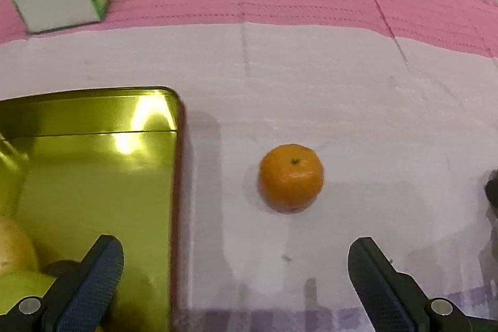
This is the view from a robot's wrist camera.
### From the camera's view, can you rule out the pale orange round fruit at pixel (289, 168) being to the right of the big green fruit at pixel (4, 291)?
no

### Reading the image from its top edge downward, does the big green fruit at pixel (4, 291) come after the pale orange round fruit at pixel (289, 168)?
yes

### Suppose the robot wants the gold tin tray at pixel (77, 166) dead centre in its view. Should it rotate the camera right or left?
left

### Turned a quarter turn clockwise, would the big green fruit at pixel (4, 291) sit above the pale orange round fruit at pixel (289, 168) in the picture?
yes

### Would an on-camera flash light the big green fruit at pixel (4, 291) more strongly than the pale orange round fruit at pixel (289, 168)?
yes

